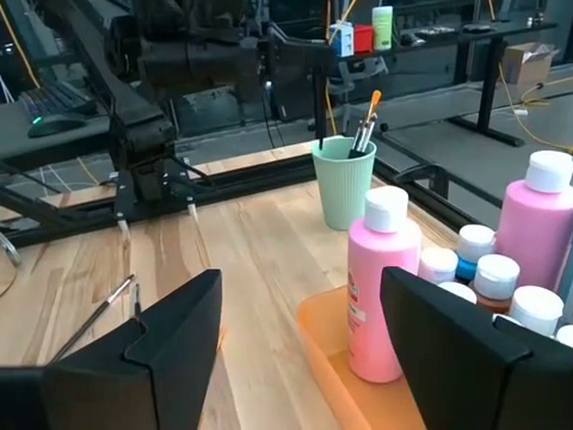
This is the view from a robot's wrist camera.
**Question:** If a push sent the pink bottle @ (543, 202) sliding toward the mint-green cup, which direction would it head from the camera's viewpoint, right or left?
[1] right
[2] left
**Answer:** 2

**Question:** After spinning the image a half circle, would the pink bottle @ (543, 202) lie left or right of centre?
[1] right
[2] left
**Answer:** 2

**Question:** Is `depth(the mint-green cup) - depth(the pink bottle @ (543, 202))` positive or negative?
[1] positive
[2] negative
**Answer:** 1

**Question:** If a function returns true when its first argument is farther from the camera, does `check(the mint-green cup, the pink bottle @ (543, 202))` return true?
[1] no
[2] yes
**Answer:** 2

**Question:** Suppose the mint-green cup was the goal and the gripper had been traveling to the left as the camera sees it. Has it stopped short or overshot?
[1] stopped short
[2] overshot
**Answer:** 2

